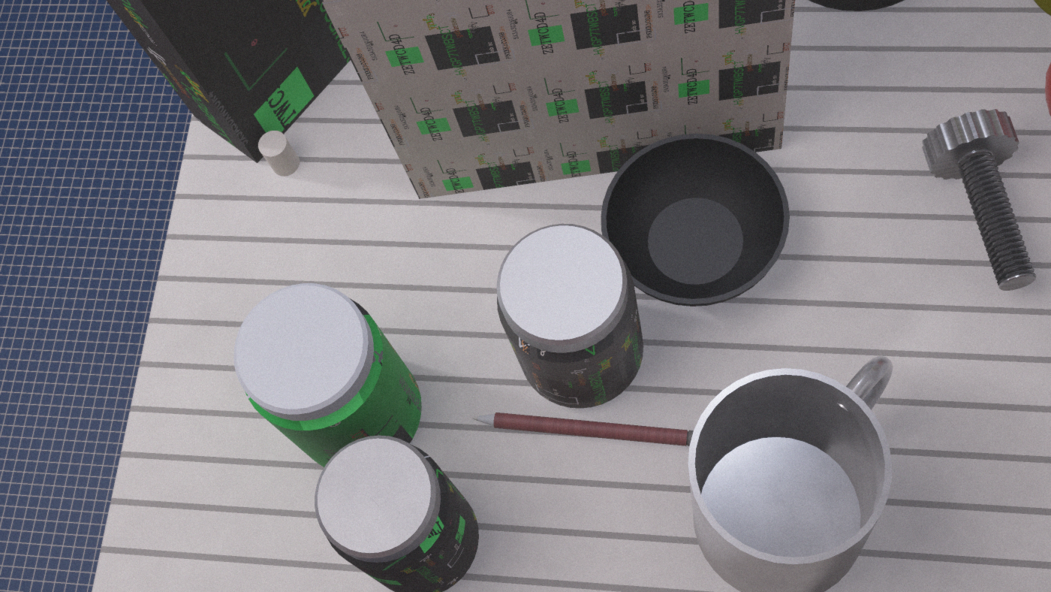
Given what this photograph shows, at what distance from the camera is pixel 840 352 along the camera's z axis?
2.307 feet

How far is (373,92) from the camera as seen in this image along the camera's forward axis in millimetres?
657

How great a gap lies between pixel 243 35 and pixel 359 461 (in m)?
0.259

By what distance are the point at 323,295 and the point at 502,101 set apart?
0.140 meters

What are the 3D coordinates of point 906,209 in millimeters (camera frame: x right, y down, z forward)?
(213, -49, 728)

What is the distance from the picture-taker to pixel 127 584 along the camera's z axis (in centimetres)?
71.1

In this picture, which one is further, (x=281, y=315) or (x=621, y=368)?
(x=621, y=368)

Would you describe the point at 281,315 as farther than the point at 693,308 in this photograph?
No

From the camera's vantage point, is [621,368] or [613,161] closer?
[621,368]

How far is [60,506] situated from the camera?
5.426ft

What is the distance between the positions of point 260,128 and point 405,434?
0.700ft

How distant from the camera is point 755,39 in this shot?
642 millimetres

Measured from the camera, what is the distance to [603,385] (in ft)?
2.225

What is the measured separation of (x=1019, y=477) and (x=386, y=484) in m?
0.324

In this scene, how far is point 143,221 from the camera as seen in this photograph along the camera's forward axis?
70.48 inches

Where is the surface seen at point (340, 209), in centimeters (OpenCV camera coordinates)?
(-11.1, -5.2, 77.8)

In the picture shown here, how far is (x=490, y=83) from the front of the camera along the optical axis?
25.96 inches
